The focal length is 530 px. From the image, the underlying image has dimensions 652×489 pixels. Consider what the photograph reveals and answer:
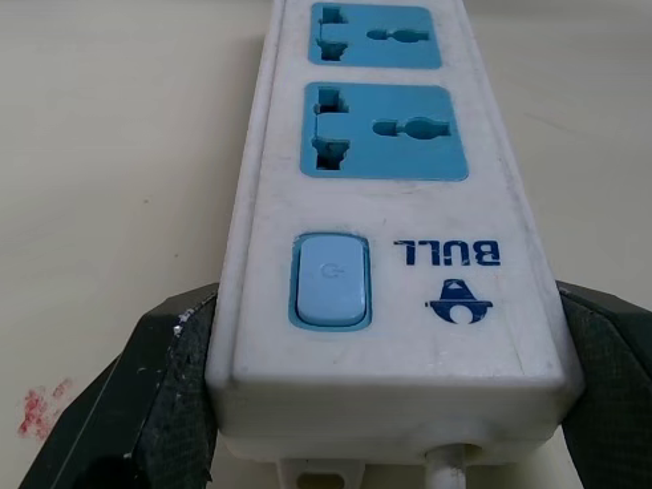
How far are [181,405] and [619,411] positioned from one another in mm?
58

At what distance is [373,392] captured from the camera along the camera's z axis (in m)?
0.07

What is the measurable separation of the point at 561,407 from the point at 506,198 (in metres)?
0.04

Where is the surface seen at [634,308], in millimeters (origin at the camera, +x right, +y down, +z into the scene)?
(44, 9, 74)

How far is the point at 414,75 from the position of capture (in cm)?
12.4

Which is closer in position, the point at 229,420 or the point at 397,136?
the point at 229,420

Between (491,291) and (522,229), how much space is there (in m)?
0.02

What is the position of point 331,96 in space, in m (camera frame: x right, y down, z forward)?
(0.001, -0.034, 0.121)

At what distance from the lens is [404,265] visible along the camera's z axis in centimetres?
8.7

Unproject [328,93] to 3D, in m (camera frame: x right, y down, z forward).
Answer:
(0.001, -0.034, 0.120)

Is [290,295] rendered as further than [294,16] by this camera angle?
No

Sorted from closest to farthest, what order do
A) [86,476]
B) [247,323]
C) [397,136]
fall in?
[86,476] → [247,323] → [397,136]

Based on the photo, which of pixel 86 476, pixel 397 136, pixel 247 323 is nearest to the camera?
pixel 86 476

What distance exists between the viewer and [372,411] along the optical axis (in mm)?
77

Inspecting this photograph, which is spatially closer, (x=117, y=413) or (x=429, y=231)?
(x=117, y=413)

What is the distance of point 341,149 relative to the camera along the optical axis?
0.11 metres

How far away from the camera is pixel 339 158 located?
0.11 m

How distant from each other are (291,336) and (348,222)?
2.5cm

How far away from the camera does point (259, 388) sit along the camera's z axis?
2.90 inches

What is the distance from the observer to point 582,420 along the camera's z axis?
0.251 feet

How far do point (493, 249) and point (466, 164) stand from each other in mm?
22

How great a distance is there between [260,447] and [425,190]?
54 millimetres

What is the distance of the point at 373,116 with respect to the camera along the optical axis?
0.372 feet
